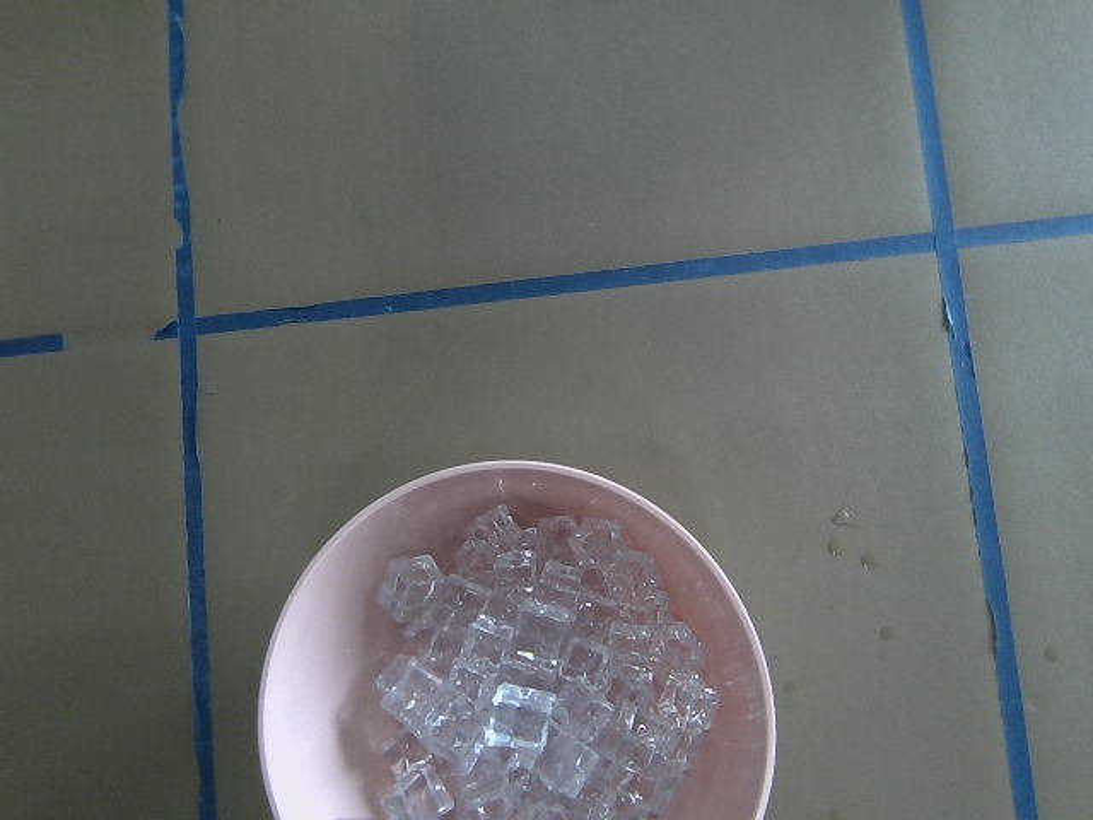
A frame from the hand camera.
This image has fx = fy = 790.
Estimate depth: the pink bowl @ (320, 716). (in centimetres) It's 35.2 cm away.
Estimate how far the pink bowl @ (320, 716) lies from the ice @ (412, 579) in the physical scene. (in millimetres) About 71 mm, straight-line.
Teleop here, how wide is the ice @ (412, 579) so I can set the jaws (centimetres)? roughly 3.1 cm
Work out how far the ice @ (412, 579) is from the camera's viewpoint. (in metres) 0.371 m.
